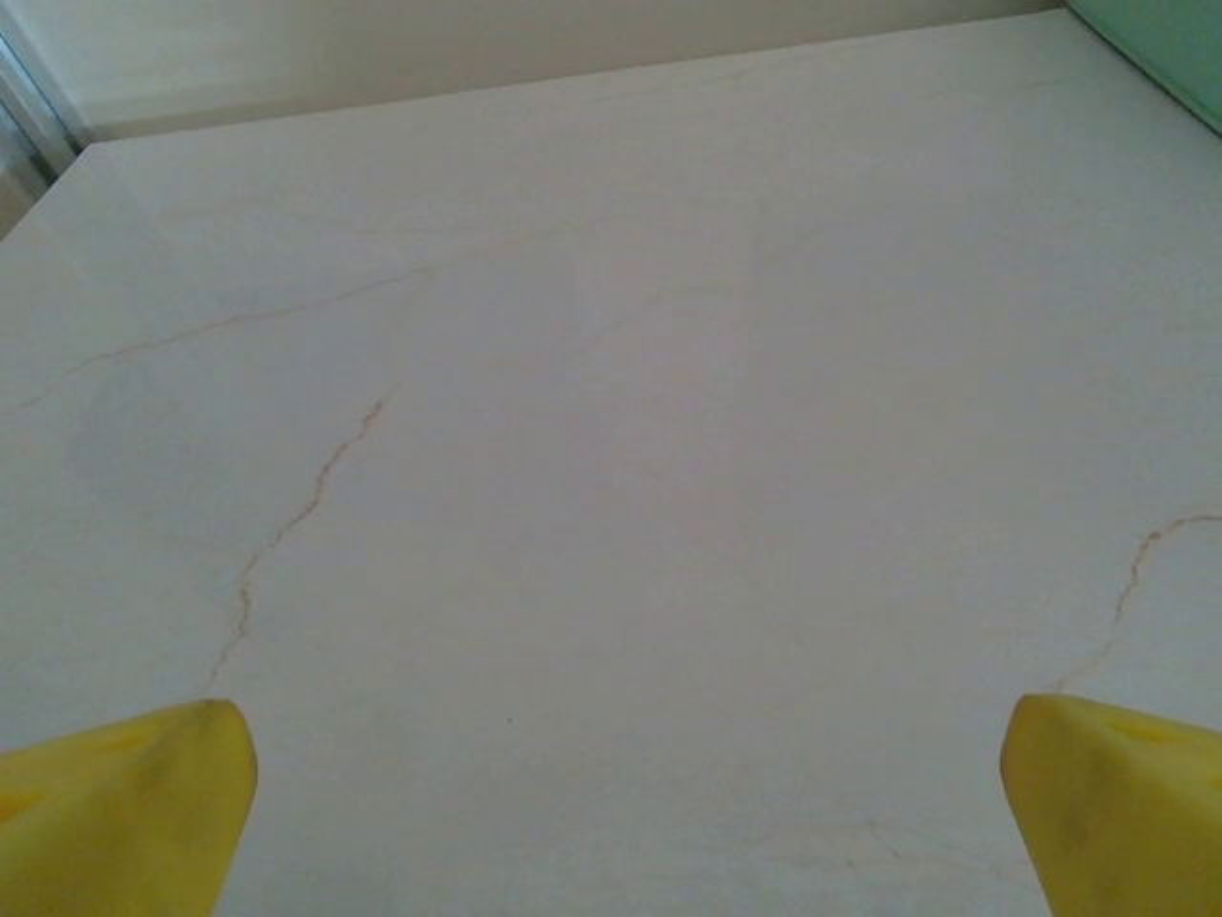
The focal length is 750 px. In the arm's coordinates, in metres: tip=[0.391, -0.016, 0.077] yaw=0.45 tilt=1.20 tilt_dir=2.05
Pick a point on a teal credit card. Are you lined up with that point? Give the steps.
Teal credit card: at (1169, 37)
Going straight down, the gripper lands at: (660, 871)
Error right in the image ≈ 0.211 m
Error up in the image ≈ 0.273 m
Image right, in the arm's axes = (cos(yaw), sin(yaw)) = (cos(0.45), sin(0.45)) = (0.900, 0.435)
Image up, in the arm's axes = (-sin(yaw), cos(yaw)) = (-0.435, 0.900)
Move = error right × image right + error up × image up = 0.211 × (0.900, 0.435) + 0.273 × (-0.435, 0.900) = (0.071, 0.337) m
Goal = tip + move = (0.391, -0.016) + (0.071, 0.337) = (0.462, 0.321) m
Length of the move = √(0.071² + 0.337²) = 0.344 m
Lined up (within 0.02 m)? 0.344 ≥ 0.02, so no
